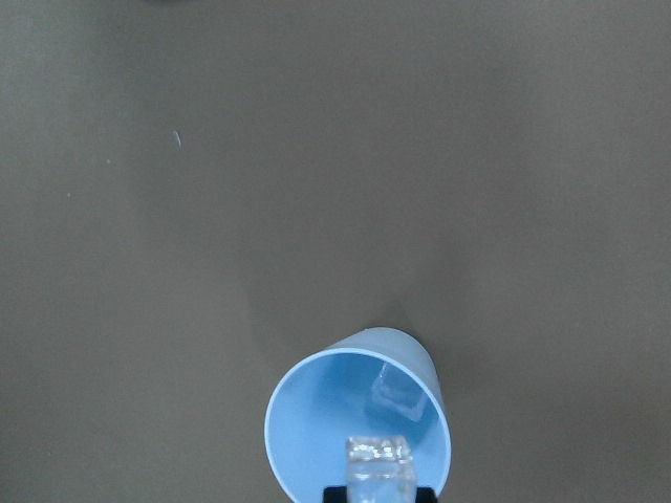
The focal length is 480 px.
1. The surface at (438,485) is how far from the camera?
Maybe 0.184 metres.
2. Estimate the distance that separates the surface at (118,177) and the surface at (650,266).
They're about 0.307 metres apart.
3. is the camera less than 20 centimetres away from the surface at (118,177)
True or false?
false
